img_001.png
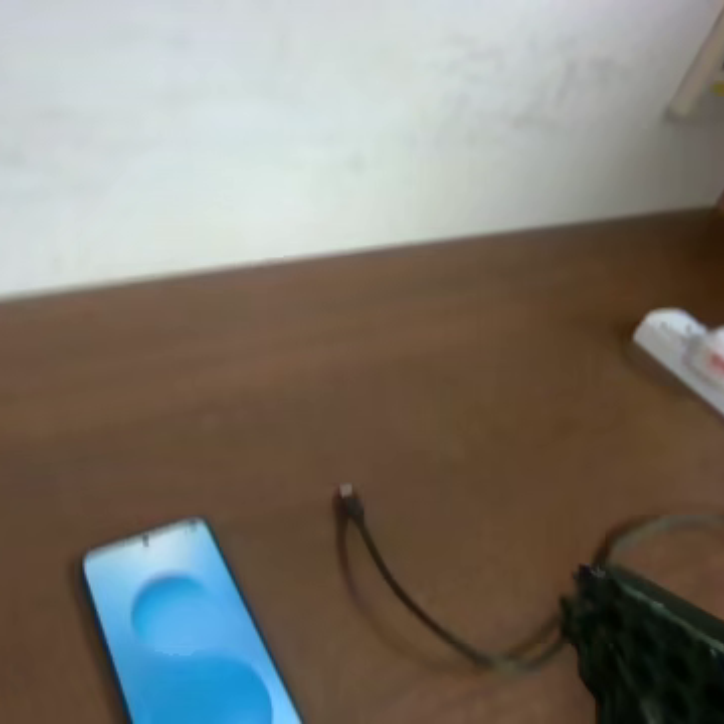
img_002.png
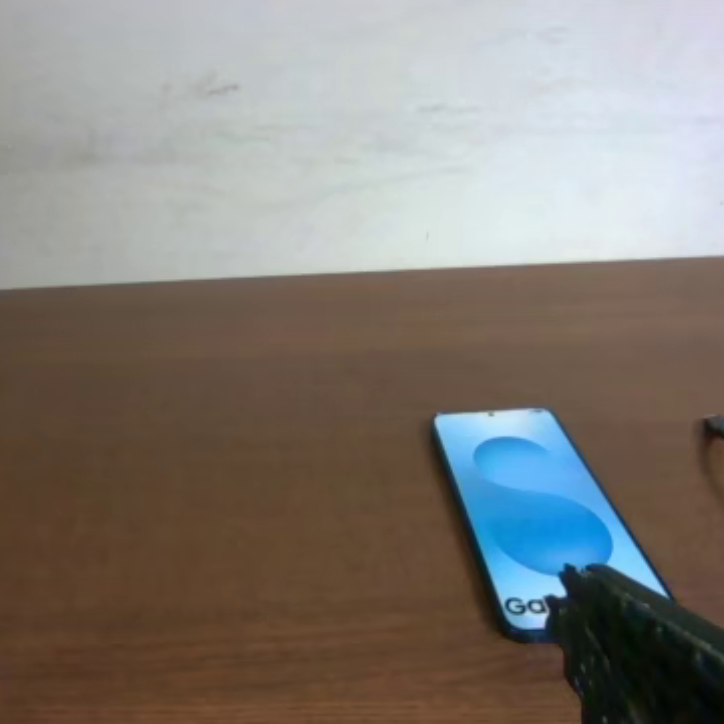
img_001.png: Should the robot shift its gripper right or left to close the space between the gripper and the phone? left
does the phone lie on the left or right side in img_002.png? right
